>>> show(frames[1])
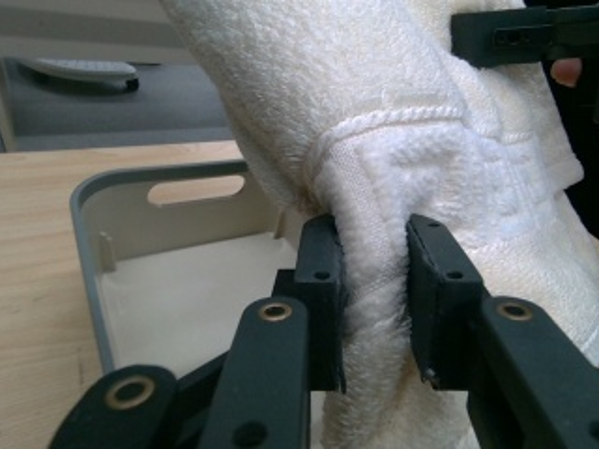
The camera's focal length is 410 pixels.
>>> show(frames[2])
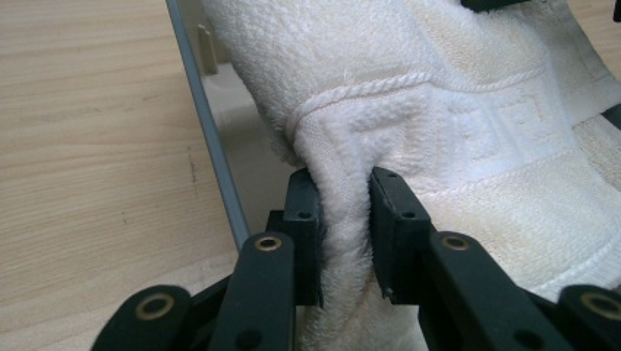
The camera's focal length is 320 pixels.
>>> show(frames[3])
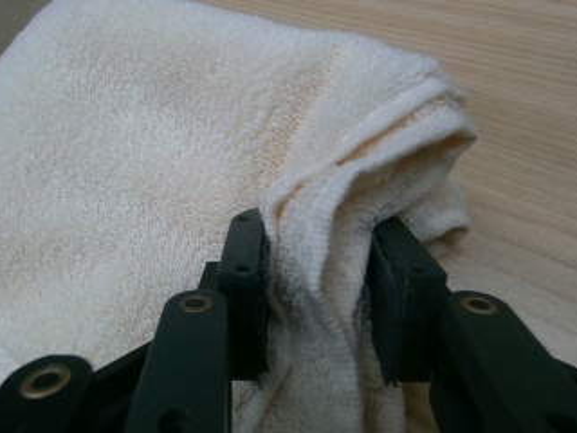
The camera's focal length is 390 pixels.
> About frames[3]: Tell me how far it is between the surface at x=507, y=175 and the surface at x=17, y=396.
approx. 0.130m
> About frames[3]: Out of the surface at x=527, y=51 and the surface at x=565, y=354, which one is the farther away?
the surface at x=527, y=51
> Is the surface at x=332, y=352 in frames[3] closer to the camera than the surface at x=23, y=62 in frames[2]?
yep
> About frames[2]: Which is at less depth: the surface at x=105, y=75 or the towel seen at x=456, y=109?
the towel seen at x=456, y=109
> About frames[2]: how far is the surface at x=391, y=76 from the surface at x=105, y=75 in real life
approx. 0.240m
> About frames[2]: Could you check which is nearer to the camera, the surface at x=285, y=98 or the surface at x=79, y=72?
the surface at x=285, y=98
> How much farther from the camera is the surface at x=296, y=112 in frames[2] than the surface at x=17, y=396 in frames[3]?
0.039m
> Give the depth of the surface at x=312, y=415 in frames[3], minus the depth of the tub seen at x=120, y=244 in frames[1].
-0.266m
